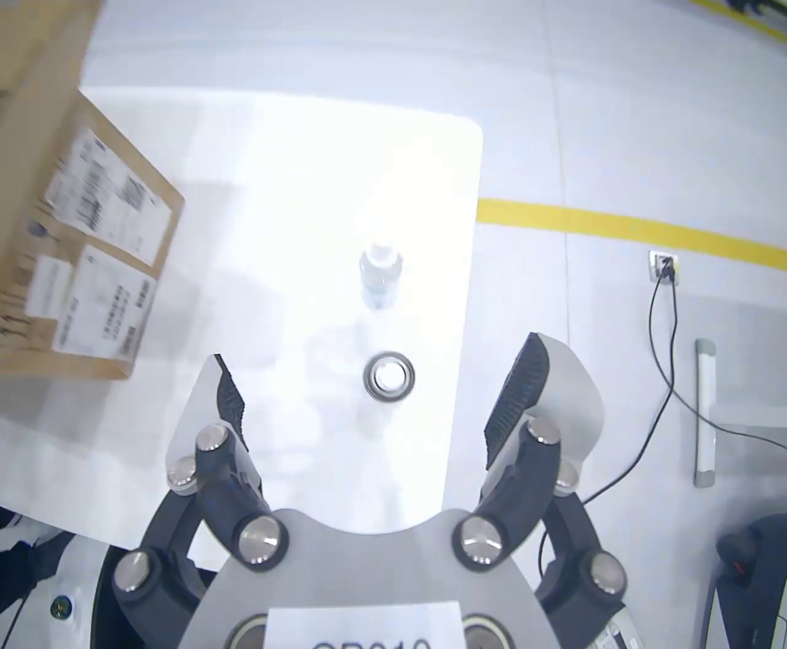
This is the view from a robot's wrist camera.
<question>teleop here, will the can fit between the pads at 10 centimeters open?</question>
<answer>yes</answer>
